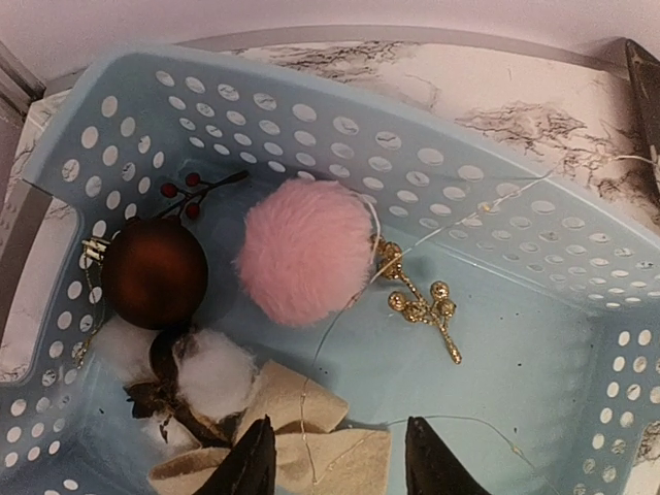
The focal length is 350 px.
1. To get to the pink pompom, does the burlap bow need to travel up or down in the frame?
Up
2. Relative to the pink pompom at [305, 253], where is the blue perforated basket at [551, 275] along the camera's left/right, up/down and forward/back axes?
0.118m to the right, 0.011m down and 0.030m forward
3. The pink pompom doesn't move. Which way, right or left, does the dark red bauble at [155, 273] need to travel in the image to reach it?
Right
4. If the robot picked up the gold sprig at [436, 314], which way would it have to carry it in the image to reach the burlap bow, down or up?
Down
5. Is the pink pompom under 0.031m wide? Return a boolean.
False
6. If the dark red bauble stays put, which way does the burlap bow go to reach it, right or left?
Left
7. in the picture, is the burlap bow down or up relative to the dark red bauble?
Down
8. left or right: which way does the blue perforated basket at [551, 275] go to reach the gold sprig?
Left
